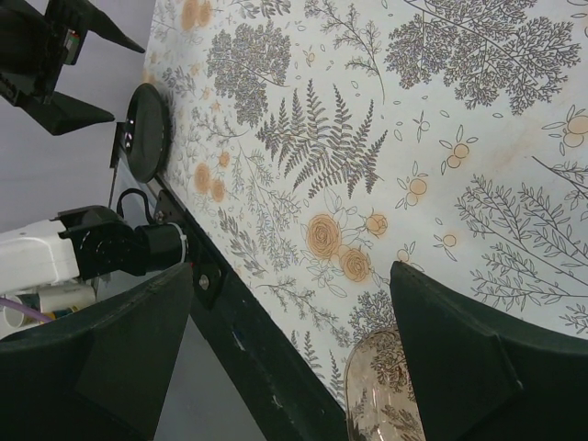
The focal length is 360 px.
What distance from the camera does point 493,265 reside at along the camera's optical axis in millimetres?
220

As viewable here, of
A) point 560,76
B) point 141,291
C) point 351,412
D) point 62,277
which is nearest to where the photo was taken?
point 141,291

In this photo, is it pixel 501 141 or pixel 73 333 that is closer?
pixel 73 333

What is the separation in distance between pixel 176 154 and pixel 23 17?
0.723 ft

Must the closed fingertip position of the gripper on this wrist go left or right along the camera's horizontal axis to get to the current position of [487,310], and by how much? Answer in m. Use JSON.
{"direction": "right", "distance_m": 0.052}

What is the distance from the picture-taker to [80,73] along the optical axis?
1.874 ft

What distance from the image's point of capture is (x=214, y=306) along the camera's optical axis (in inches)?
18.10

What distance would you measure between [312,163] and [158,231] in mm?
243

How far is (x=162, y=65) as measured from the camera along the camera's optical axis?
1.758 feet

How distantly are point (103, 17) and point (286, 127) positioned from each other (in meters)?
0.21

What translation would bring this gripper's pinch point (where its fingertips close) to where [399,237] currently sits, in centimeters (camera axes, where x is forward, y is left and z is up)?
(11.7, -7.9, 1.0)

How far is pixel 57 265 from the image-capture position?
0.37 meters

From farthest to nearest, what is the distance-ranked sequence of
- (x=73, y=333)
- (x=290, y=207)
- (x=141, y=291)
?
1. (x=290, y=207)
2. (x=141, y=291)
3. (x=73, y=333)

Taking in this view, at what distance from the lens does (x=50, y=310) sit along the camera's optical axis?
0.76 meters

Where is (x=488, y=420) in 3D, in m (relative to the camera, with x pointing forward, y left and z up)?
(0.074, -0.040, -0.041)

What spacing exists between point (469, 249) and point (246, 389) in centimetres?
30.6

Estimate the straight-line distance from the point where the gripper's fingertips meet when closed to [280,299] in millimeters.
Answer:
223

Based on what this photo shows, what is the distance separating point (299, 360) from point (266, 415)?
0.09 m

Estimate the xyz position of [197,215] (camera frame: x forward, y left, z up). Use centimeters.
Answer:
(47.7, 12.7, 1.2)

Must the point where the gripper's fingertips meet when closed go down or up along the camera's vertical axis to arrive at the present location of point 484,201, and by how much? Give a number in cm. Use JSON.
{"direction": "up", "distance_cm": 3.3}

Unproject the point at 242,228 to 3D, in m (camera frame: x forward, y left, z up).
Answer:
(0.407, 0.059, -0.004)

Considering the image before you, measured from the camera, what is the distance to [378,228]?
27.8 cm

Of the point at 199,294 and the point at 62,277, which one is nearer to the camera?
the point at 62,277

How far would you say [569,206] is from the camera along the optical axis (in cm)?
19.1

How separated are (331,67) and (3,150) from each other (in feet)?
1.87

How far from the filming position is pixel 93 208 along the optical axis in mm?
427

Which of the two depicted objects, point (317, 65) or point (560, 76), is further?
point (317, 65)
